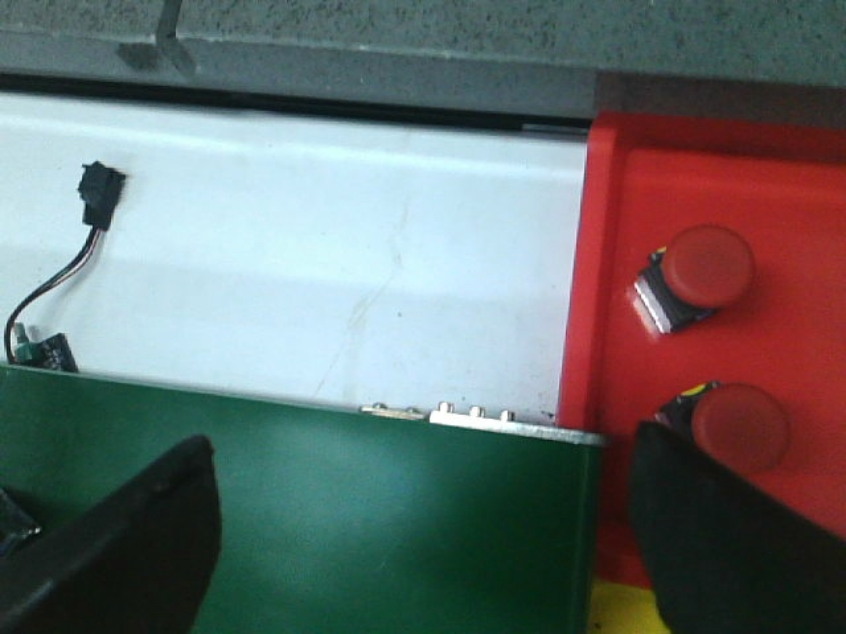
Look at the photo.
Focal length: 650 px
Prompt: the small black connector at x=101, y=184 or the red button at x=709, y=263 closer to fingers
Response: red button

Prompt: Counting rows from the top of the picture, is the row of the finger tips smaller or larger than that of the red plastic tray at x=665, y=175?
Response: larger

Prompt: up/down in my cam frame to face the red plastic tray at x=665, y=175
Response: up

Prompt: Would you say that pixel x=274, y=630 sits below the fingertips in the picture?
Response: yes

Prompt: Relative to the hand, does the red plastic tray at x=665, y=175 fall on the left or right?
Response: right

